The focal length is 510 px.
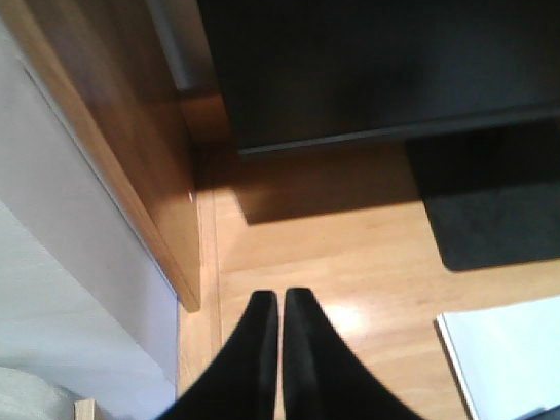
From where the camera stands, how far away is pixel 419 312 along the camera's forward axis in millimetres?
475

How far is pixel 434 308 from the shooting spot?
47.6cm

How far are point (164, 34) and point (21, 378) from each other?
1.248 feet

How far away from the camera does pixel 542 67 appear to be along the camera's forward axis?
376 mm

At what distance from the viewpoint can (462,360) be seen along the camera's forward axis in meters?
0.434

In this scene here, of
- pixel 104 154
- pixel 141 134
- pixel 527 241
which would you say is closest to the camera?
pixel 104 154

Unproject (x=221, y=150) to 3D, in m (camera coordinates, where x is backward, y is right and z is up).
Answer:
(-0.605, -0.071, 0.072)

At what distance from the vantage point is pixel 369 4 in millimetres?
314

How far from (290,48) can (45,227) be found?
221mm

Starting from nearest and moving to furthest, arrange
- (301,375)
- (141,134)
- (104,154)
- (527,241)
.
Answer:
(301,375) → (104,154) → (141,134) → (527,241)

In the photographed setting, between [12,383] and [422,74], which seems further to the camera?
[12,383]

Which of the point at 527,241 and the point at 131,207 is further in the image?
the point at 527,241

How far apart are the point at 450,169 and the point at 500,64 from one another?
0.644 ft

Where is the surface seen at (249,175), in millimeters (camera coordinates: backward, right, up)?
(-586, -36, 41)

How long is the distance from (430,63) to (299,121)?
0.103m

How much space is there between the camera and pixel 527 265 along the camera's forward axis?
490 millimetres

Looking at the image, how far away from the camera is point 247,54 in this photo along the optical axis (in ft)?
1.088

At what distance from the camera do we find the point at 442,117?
0.404 meters

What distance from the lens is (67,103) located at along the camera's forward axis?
10.79 inches

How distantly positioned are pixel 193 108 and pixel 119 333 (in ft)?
0.827

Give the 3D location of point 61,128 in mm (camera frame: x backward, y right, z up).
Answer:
(-408, -176, 65)

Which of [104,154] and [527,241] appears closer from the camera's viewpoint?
[104,154]

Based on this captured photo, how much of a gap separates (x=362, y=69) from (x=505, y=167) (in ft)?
0.884
